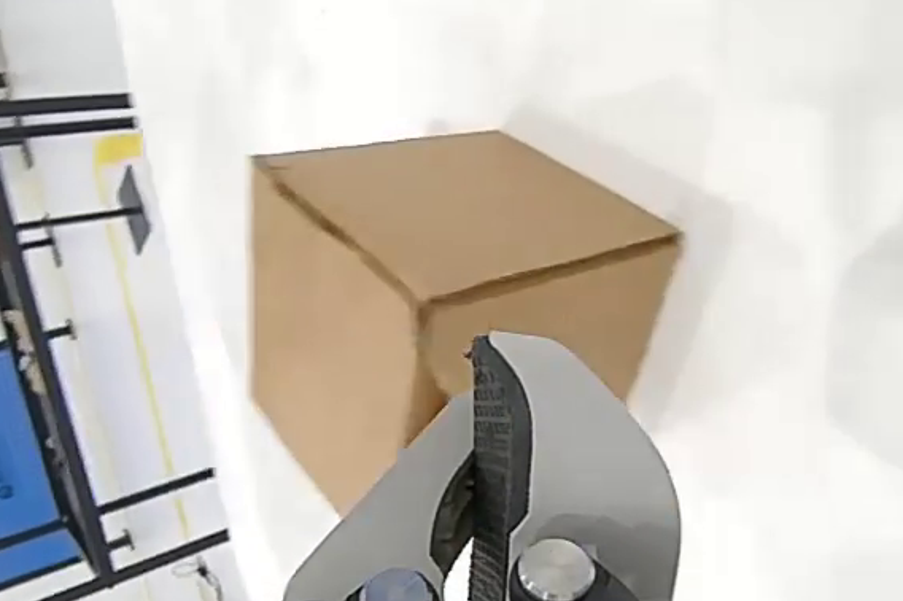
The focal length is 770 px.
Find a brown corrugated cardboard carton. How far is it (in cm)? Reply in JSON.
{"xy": [391, 255], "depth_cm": 16.5}
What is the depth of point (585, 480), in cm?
9.2
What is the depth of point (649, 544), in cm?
8.7
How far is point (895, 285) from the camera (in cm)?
15.9
